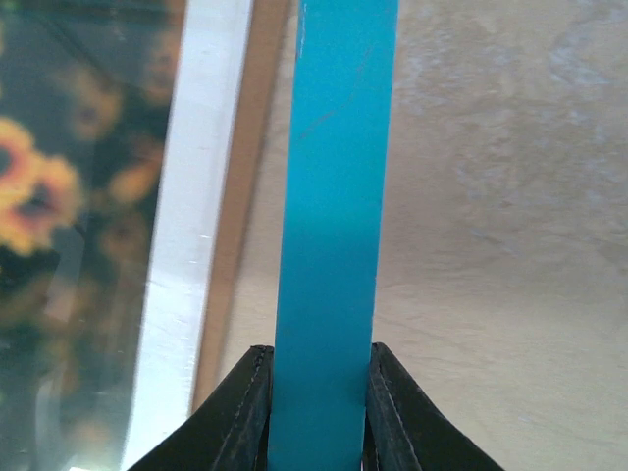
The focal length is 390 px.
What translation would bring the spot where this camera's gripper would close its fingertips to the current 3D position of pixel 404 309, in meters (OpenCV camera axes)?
(0.040, 0.001, 0.077)

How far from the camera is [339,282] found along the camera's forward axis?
0.077m

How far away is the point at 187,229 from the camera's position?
16.6cm

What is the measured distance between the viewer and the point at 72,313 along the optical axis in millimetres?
161

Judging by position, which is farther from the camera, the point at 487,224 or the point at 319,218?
the point at 487,224

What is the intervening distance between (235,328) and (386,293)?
0.225 ft

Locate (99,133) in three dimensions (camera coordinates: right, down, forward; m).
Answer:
(-0.095, -0.044, 0.168)

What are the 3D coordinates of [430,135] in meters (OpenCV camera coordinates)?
(0.055, -0.046, 0.181)

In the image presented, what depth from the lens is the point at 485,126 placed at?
182mm

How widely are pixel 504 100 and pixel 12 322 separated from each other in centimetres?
24.2

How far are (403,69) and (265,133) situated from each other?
0.239 ft

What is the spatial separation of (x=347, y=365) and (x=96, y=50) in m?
0.177

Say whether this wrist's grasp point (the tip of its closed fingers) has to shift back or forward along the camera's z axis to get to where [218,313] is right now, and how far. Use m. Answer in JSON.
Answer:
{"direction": "forward", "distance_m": 0.070}

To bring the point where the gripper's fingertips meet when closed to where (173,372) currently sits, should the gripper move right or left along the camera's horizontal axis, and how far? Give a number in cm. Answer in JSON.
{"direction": "left", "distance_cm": 6.0}

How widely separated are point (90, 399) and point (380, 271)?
13.5 cm

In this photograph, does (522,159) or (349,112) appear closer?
(349,112)

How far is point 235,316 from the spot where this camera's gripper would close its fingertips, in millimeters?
80

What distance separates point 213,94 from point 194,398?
0.132 m

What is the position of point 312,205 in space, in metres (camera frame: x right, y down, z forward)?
(0.000, -0.006, 0.076)

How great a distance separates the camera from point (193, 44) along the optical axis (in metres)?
0.172

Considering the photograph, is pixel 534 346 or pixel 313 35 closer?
pixel 313 35

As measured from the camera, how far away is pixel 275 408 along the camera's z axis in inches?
3.05

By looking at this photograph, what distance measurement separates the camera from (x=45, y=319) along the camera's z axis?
160 mm

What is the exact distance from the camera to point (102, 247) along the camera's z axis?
16.4cm

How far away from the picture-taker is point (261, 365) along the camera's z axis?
3.27 inches
